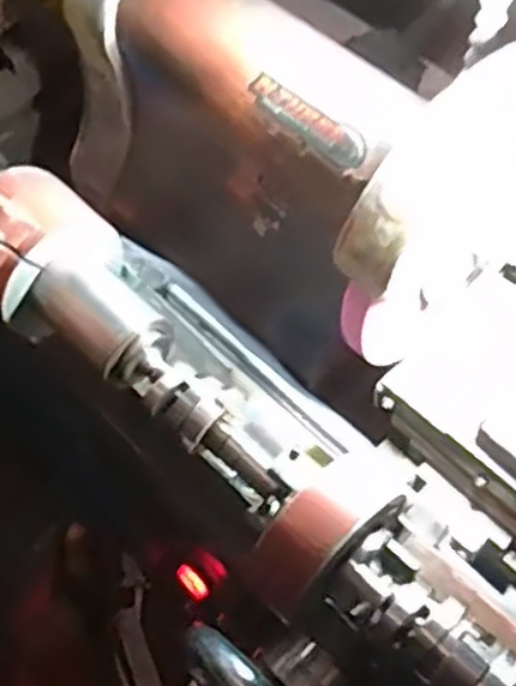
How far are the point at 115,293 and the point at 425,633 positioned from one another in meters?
0.260

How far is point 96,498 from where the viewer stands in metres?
0.967

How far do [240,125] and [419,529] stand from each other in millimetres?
273

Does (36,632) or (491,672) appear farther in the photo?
(36,632)

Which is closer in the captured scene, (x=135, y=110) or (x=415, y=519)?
(x=415, y=519)

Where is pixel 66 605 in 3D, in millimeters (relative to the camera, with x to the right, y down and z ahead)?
(-216, 296, 955)

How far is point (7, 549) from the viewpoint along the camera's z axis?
37.19 inches

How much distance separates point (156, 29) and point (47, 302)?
0.706 ft

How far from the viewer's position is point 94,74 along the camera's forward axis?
642 millimetres

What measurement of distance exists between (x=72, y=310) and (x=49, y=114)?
1.163ft

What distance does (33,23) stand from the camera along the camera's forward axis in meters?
0.710

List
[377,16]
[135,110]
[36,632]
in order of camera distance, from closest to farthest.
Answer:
1. [135,110]
2. [36,632]
3. [377,16]

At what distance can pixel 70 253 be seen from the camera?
47.1 cm

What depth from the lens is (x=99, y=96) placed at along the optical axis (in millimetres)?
651

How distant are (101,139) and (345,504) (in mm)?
435

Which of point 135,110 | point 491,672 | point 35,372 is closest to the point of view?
point 491,672

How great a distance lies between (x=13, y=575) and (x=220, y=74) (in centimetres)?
64.6

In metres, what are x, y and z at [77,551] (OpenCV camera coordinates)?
(-0.206, 0.238, 0.961)

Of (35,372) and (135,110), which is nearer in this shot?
(135,110)

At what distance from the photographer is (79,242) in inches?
18.69

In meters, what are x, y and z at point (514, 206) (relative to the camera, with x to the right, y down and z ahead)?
(0.180, -0.096, 0.564)

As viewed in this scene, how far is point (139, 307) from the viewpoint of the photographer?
1.661ft

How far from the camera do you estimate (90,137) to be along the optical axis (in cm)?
68.9
